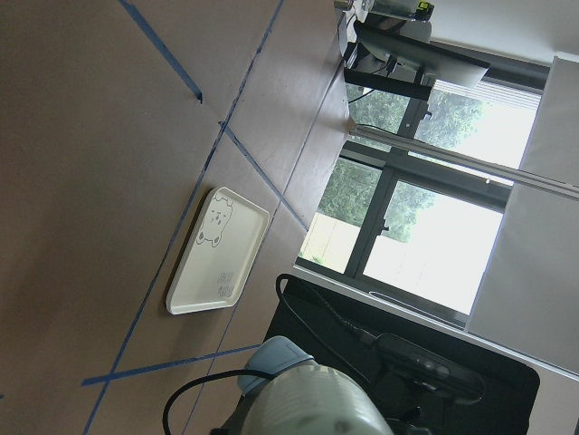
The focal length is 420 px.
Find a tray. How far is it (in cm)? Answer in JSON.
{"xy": [230, 228], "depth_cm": 79.6}
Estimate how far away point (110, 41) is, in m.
0.391
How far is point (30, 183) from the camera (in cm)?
36.3
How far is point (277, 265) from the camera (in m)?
1.193
